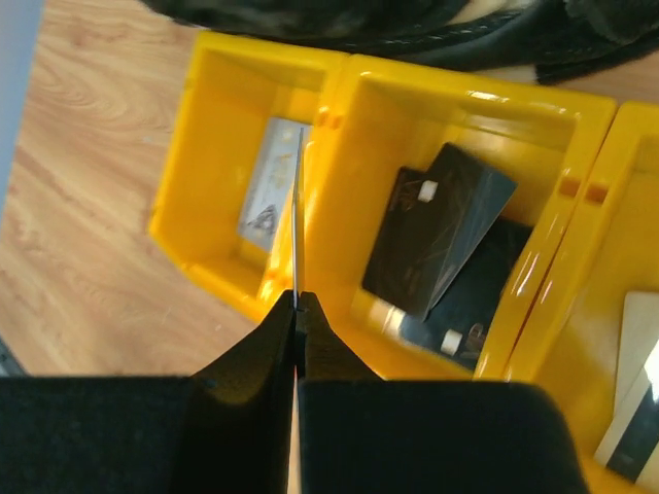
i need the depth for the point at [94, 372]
483 mm
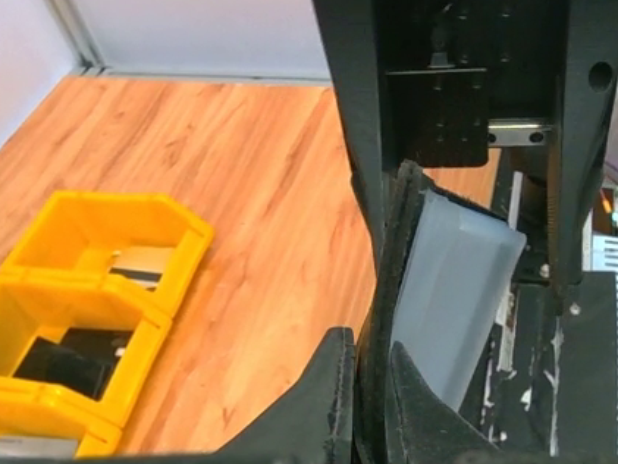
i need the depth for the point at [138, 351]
614 mm
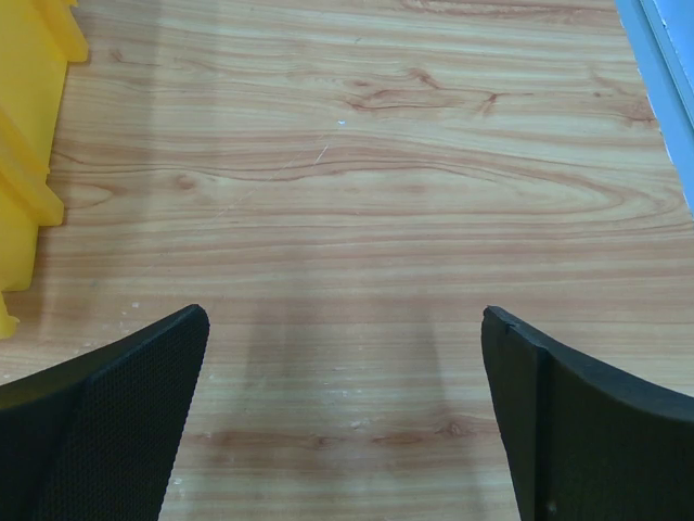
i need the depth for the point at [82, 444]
86 mm
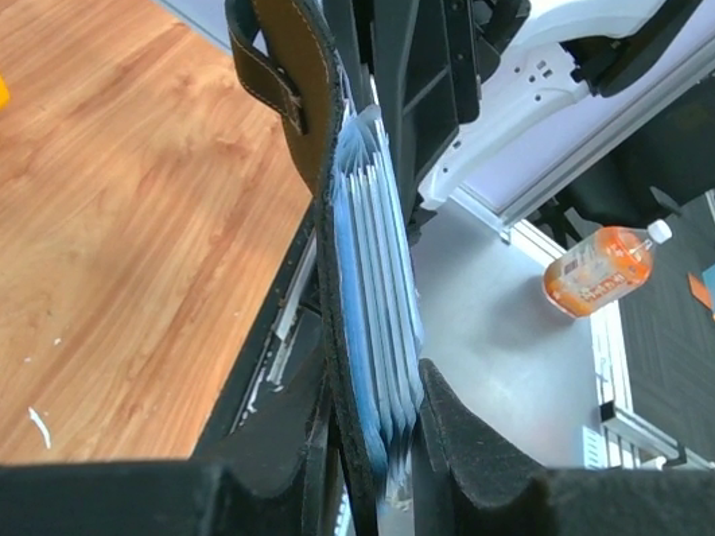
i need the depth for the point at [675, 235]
4189 mm
